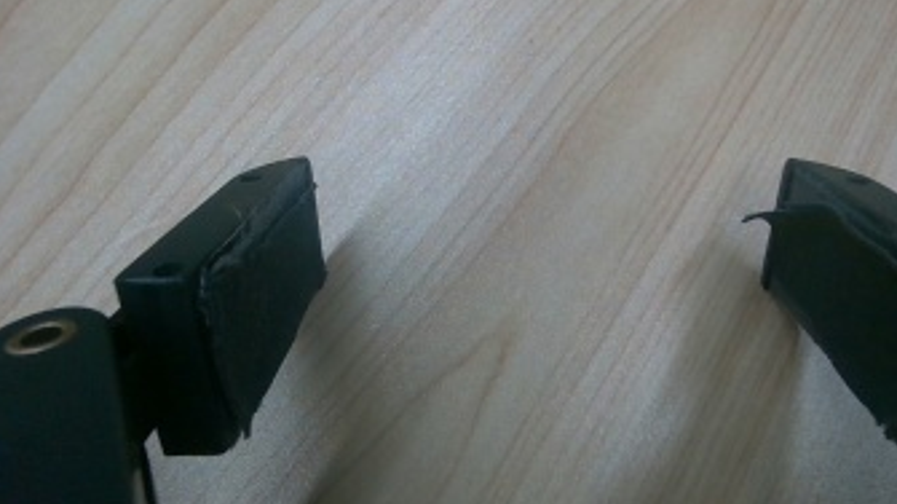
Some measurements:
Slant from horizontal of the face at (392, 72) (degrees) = 0
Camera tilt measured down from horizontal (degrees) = 70
